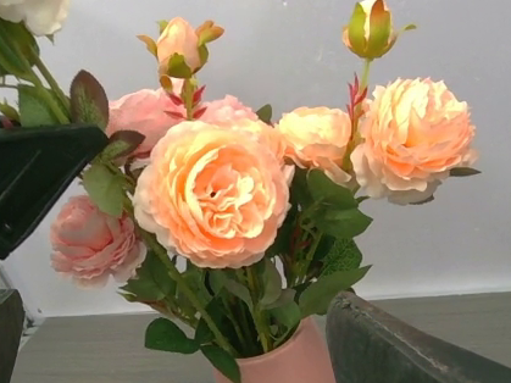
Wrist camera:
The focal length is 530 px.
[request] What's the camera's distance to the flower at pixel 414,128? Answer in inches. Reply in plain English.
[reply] The distance from the camera to the flower at pixel 414,128 is 10.6 inches.
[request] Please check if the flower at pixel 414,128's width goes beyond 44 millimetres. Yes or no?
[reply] yes
